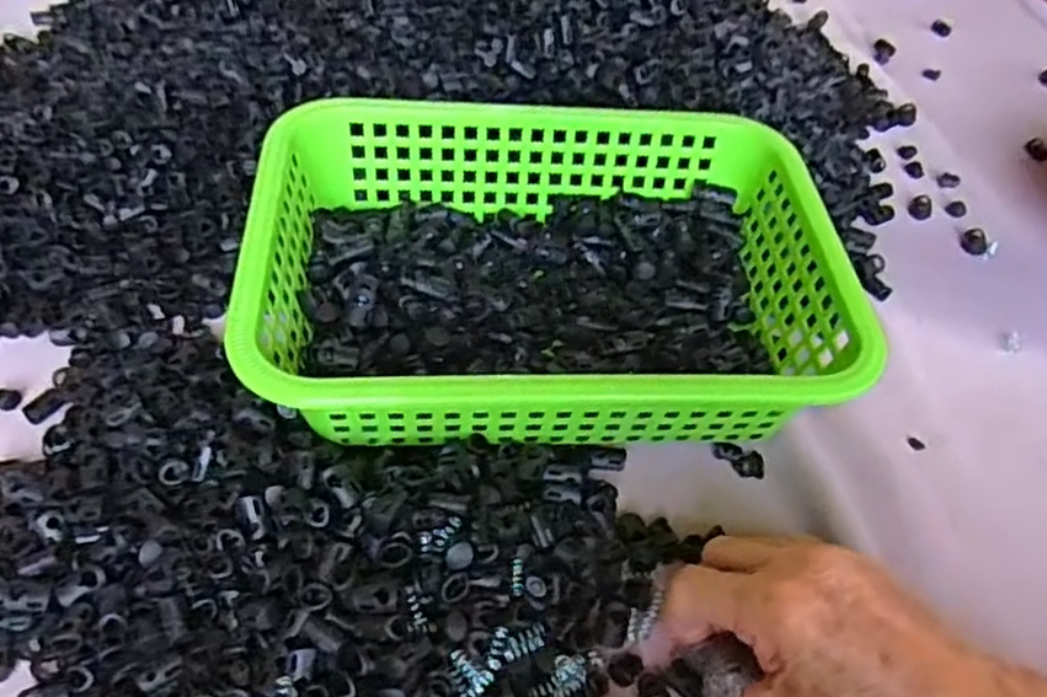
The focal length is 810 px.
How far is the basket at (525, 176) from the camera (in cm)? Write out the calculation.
Edges: (223, 334), (886, 334)
Actual size ≈ 35.8 cm
Size in the image = 886 - 223 = 663 px
Depth = focal length × actual size / size in the image = 810 × 35.8 / 663 = 43.7 cm
